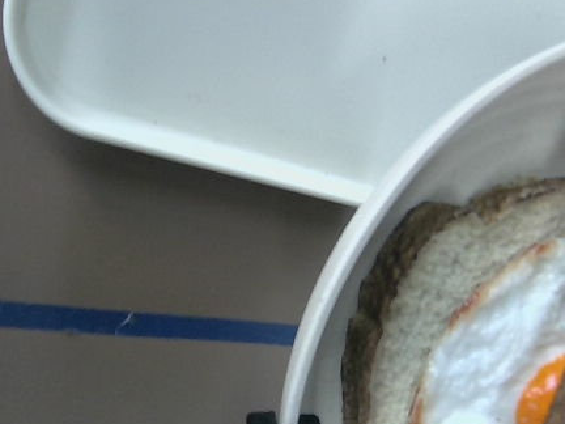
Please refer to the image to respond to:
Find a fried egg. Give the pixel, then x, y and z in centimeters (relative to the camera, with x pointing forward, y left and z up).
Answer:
[472, 372], at (15.9, -4.9, -4.1)

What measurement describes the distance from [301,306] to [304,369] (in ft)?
0.434

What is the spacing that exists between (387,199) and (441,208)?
27mm

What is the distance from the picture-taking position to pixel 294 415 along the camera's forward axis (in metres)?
0.142

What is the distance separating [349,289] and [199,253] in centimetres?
9.5

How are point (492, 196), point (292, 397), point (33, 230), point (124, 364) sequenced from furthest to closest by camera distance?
point (124, 364), point (33, 230), point (492, 196), point (292, 397)

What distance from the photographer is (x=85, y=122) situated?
7.84 inches

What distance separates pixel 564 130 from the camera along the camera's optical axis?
178mm

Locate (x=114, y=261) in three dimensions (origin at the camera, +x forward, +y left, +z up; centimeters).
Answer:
(22.4, 6.3, -1.8)

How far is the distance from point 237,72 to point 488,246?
0.382 feet

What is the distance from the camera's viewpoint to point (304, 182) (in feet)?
0.807

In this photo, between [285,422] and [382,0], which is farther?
[382,0]

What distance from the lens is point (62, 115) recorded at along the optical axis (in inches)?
7.59

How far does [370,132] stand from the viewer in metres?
0.264

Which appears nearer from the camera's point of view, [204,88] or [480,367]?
[480,367]

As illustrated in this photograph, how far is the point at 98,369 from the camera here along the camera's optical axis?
0.753ft

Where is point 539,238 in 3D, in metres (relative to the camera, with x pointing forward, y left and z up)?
(0.162, -0.066, -0.007)

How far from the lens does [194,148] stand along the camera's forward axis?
0.728 feet
